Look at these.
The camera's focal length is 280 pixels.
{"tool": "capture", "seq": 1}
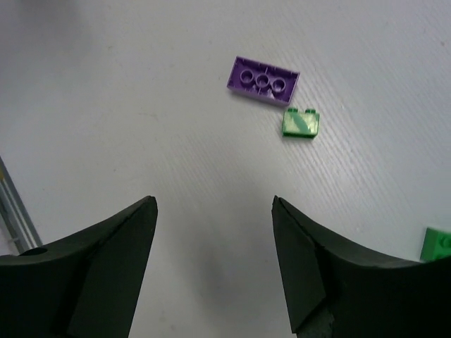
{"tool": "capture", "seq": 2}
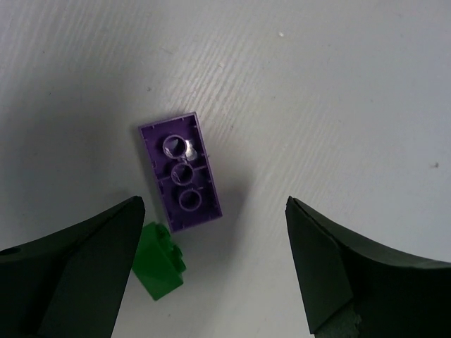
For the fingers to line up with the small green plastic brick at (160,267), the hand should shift 0.030 m to the left.
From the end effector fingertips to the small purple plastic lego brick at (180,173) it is 0.027 m.
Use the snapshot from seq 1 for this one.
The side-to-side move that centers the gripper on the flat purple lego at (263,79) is 0.043 m to the right.
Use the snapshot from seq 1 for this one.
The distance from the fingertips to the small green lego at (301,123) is 0.138 m.
